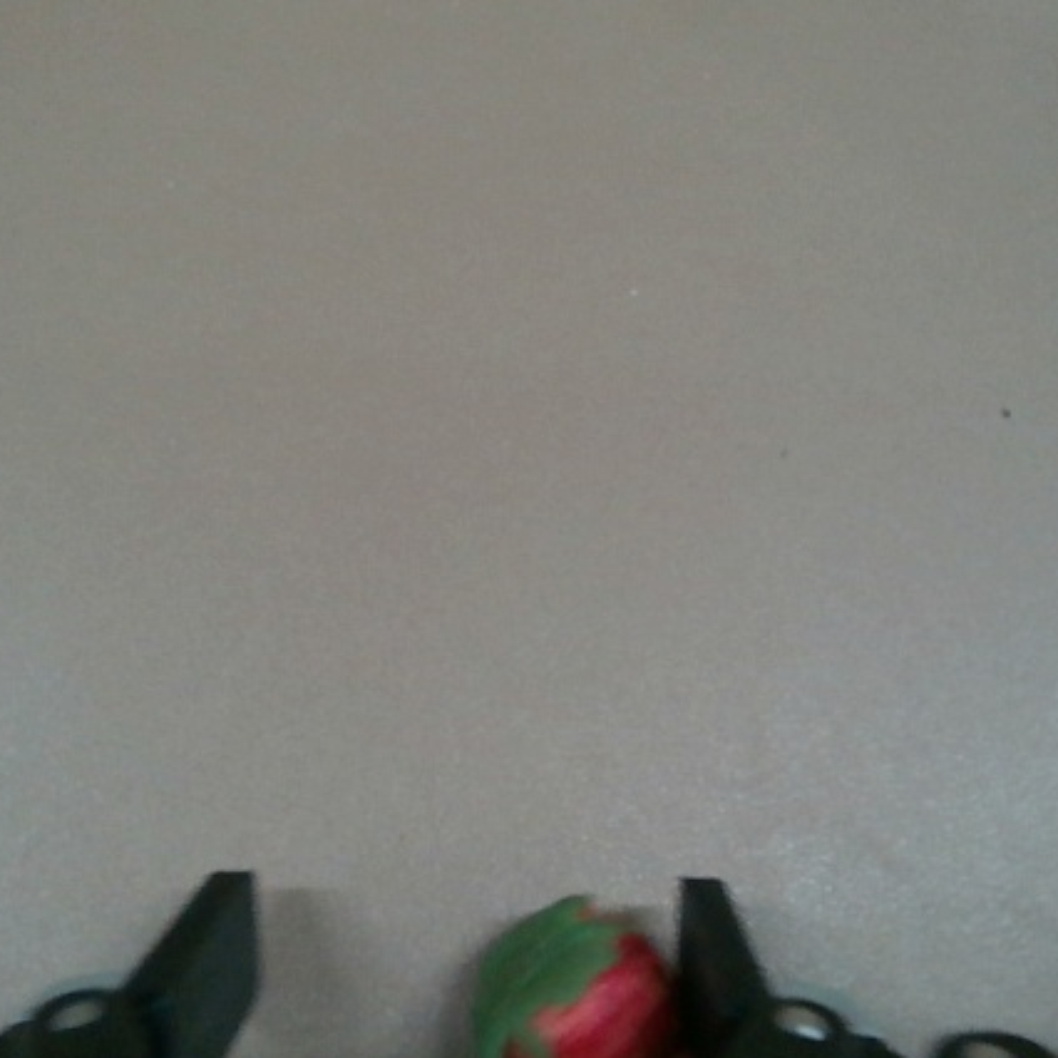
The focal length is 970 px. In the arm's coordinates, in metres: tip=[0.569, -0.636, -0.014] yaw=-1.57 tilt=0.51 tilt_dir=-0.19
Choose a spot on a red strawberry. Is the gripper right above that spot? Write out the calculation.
Red strawberry: at (577, 1029)
Going straight down, the gripper lands at: (466, 950)
Gap right in the picture ~ 0.015 m
Gap up in the picture ~ -0.012 m
Picture right, in the arm's axes = (cos(yaw), sin(yaw)) = (cos(-1.57), sin(-1.57)) = (0.001, -1.000)
Picture up, in the arm's axes = (-sin(yaw), cos(yaw)) = (1.000, 0.001)
Move = gap right * picture right + gap up * picture up = 0.015 * (0.001, -1.000) + (-0.012) * (1.000, 0.001) = (-0.012, -0.015) m
Goal = tip + move = (0.569, -0.636) + (-0.012, -0.015) = (0.557, -0.651) m
Distance to move = sqrt((-0.012)**2 + (-0.015)**2) = 0.019 m
Lined up (within 0.02 m)? 0.019 < 0.02, so yes
